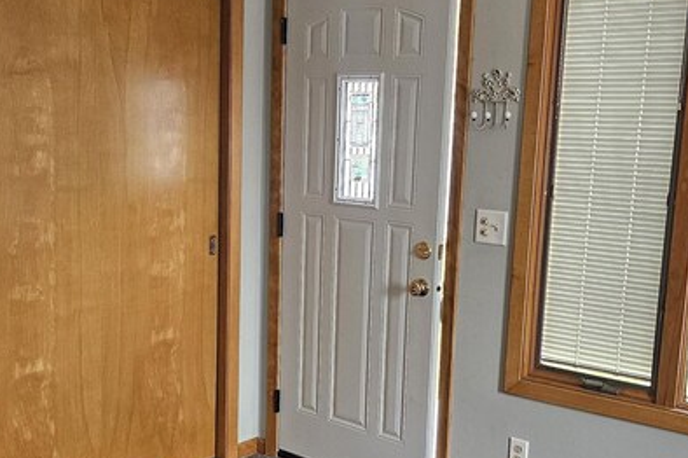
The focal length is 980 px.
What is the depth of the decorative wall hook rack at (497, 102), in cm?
351.0
